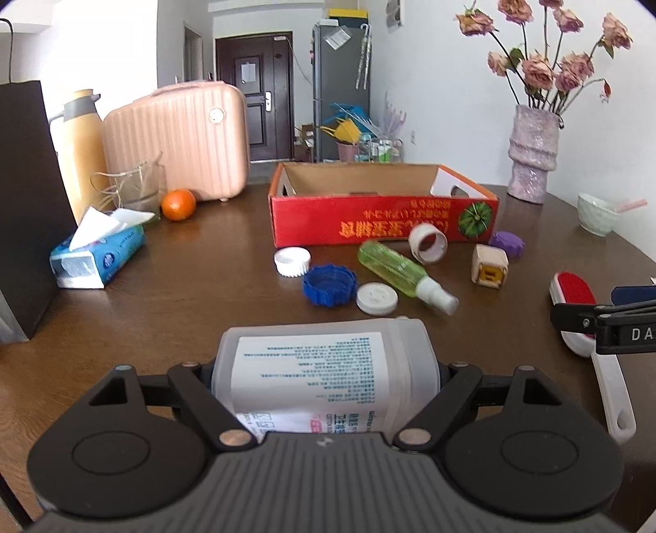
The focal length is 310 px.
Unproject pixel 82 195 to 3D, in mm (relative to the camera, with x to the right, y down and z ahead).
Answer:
(-533, -171, 499)

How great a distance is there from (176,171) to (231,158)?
114 millimetres

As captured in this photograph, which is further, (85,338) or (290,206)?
(290,206)

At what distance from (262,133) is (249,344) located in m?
4.90

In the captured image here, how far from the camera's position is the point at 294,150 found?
443.5cm

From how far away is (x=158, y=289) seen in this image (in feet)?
1.07

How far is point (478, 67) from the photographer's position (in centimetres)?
101.1

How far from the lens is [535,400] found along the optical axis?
0.253 ft

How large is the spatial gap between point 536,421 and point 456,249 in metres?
0.38

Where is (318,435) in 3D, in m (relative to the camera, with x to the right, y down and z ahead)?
(-0.002, 0.035, 0.060)

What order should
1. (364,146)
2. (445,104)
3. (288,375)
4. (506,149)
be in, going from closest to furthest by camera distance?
(288,375) < (506,149) < (445,104) < (364,146)

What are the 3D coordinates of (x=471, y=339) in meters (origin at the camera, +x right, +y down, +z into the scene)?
(0.133, 0.060, 0.255)

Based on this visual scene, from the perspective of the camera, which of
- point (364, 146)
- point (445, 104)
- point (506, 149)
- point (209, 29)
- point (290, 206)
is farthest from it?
point (209, 29)

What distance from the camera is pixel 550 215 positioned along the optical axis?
0.57 meters

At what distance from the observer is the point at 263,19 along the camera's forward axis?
332.3 cm

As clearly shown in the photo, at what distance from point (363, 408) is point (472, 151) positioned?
144.4cm

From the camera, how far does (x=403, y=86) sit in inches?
73.64

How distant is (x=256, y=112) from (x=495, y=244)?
15.357 ft

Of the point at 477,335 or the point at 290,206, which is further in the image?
the point at 290,206

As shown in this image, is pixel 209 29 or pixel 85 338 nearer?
pixel 85 338

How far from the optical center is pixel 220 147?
51.9cm

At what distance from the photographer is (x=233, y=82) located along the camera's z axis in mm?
3863

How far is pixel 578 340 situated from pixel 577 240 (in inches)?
14.84
